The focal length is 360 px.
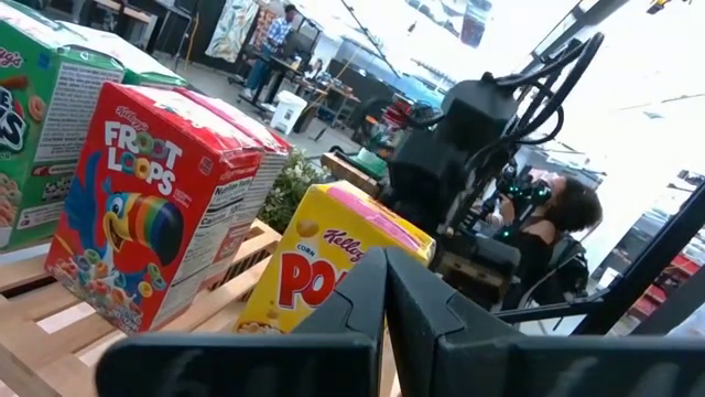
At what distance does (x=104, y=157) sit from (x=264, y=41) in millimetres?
5816

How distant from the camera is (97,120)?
174 mm

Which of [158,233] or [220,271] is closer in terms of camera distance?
[158,233]

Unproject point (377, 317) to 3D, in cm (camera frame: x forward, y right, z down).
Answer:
(6.4, 0.4, 2.1)

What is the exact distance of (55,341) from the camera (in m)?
0.174

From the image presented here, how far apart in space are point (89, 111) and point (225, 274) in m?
0.139

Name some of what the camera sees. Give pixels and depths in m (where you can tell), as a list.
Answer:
- yellow box (320, 275)
- red box (144, 210): 0.178 m

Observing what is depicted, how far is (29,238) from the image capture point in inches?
8.14

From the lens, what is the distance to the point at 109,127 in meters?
0.173

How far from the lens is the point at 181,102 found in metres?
0.188

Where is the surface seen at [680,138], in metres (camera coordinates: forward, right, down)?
(3.696, 3.408, -0.664)

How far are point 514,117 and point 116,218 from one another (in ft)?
1.005

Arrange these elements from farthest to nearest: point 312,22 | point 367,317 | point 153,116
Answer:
point 312,22
point 153,116
point 367,317

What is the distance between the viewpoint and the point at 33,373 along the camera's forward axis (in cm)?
15.8

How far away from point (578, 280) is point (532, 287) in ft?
1.173

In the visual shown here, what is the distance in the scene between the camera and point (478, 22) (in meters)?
4.613

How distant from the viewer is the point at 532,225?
209.8 cm

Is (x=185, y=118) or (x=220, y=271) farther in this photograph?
(x=220, y=271)
